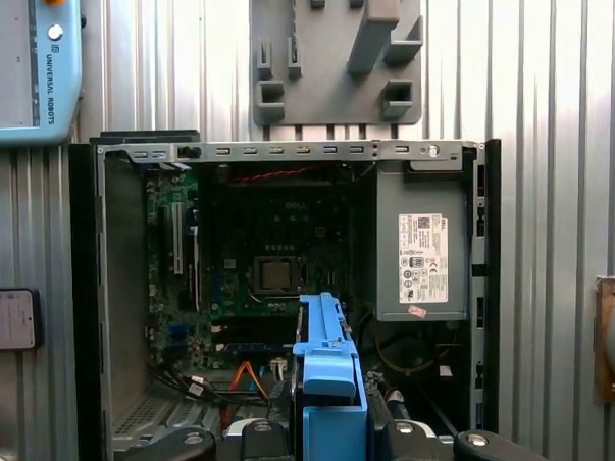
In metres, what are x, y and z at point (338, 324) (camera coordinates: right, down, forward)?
(0.015, 0.046, 0.195)

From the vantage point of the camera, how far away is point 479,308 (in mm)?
343

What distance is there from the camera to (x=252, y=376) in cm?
45.0

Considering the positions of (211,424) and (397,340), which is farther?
(397,340)

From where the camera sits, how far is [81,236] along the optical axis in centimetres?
32.9

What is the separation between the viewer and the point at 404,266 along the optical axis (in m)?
0.350

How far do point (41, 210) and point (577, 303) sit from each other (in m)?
0.688

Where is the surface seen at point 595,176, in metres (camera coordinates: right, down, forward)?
(0.362, -0.067, 0.510)

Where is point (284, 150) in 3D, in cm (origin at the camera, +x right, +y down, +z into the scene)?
(-1.9, -6.5, 33.2)

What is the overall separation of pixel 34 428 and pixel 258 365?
0.311 m

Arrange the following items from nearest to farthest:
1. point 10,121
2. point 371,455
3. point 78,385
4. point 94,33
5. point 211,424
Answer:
point 371,455 < point 78,385 < point 211,424 < point 10,121 < point 94,33

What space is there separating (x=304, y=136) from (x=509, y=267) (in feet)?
1.002

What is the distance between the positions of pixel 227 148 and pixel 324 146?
7.9 centimetres

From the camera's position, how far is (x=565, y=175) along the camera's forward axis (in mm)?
509

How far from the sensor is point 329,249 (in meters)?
0.489

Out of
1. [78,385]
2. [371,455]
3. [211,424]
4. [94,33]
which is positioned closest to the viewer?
[371,455]

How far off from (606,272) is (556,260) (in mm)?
67

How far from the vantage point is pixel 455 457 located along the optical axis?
0.345 ft

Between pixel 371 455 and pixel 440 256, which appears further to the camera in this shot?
pixel 440 256

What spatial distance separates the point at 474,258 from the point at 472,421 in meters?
0.142

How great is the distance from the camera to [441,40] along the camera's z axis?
505mm

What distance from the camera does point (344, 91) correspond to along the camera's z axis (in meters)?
0.496

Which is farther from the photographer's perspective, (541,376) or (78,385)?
(541,376)
